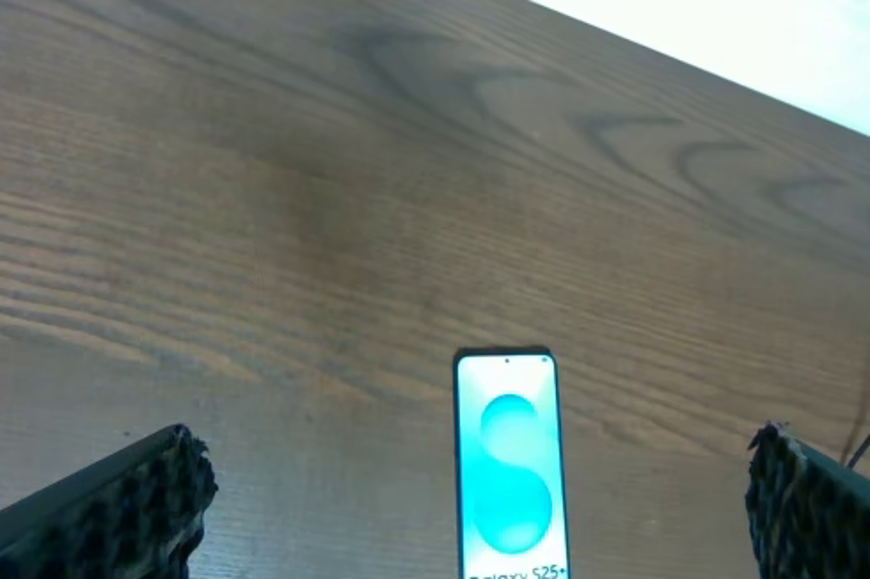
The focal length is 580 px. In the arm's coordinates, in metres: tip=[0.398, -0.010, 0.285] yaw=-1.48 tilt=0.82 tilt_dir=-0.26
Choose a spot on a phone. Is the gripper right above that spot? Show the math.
Phone: at (506, 379)
Where the gripper would land: (319, 445)
Gap right in the image ≈ 0.120 m
Gap up in the image ≈ 0.044 m
Image right, in the arm's axes = (cos(yaw), sin(yaw)) = (cos(-1.48), sin(-1.48)) = (0.091, -0.996)
Image up, in the arm's axes = (-sin(yaw), cos(yaw)) = (0.996, 0.091)
Move = gap right × image right + gap up × image up = 0.120 × (0.091, -0.996) + 0.044 × (0.996, 0.091) = (0.055, -0.116) m
Target = tip + move = (0.398, -0.010) + (0.055, -0.116) = (0.453, -0.126) m
Length of the move = √(0.055² + (-0.116)²) = 0.128 m
Lined up (within 0.02 m)? 0.128 ≥ 0.02, so no
